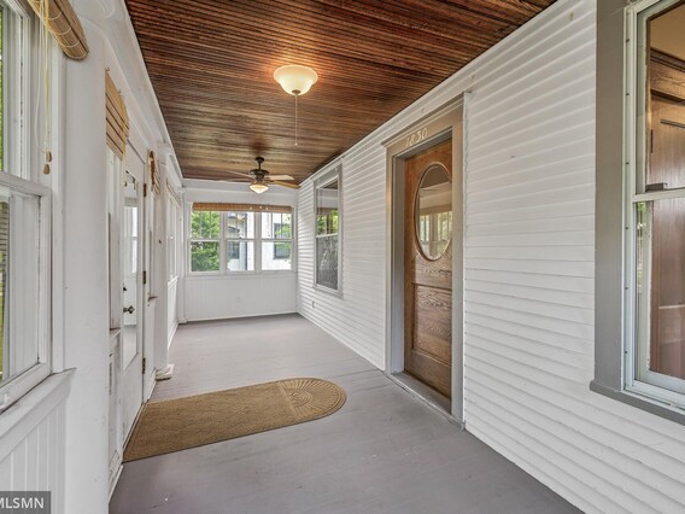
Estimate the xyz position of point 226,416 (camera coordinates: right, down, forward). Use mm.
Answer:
(-929, 1281, 2767)

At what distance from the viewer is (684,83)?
156 centimetres

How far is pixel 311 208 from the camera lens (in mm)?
6187

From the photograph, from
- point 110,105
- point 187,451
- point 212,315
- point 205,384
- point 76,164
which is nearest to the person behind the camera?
point 76,164

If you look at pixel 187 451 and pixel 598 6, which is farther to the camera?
pixel 187 451

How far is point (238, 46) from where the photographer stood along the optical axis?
2273mm

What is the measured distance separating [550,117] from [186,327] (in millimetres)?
5986

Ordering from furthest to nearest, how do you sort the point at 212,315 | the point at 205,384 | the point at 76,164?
the point at 212,315, the point at 205,384, the point at 76,164

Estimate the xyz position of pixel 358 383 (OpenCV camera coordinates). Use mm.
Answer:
(168, 1269, 3436)

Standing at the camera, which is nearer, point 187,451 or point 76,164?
point 76,164

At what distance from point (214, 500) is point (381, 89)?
308 centimetres

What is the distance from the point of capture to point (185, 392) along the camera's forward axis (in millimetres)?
3264

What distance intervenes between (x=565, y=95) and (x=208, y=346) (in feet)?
15.7

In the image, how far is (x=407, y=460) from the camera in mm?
2161

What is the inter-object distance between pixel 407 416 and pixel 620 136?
2317 millimetres

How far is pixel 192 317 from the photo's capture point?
6401 mm

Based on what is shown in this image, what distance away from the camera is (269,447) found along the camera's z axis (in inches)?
92.1

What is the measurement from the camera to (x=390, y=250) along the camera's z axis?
3.56m

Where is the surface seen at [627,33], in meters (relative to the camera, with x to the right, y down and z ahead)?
(1.30, -1.02, 1.52)

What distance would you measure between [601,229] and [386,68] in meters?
1.81

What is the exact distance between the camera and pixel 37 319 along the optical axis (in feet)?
4.13

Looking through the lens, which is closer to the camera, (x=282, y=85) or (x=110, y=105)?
(x=110, y=105)

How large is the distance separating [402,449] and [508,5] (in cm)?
276
